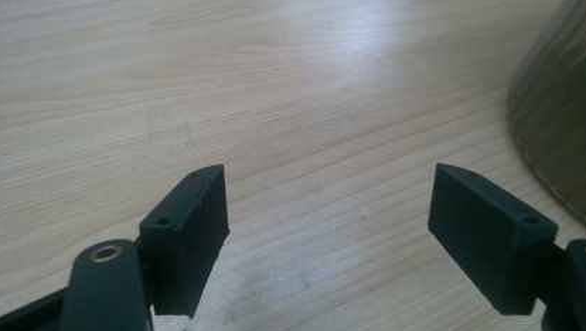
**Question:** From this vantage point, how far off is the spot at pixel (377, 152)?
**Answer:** 17.1 cm

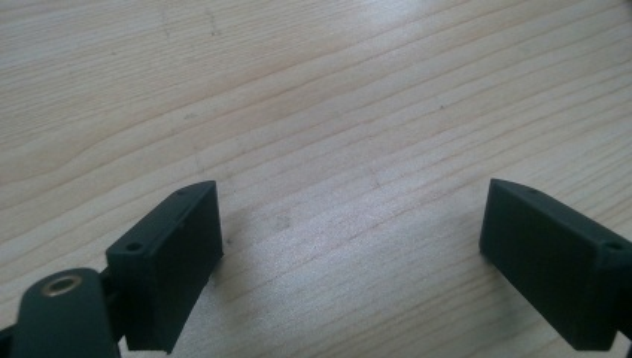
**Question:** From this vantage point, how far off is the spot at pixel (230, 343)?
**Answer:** 9.4 cm

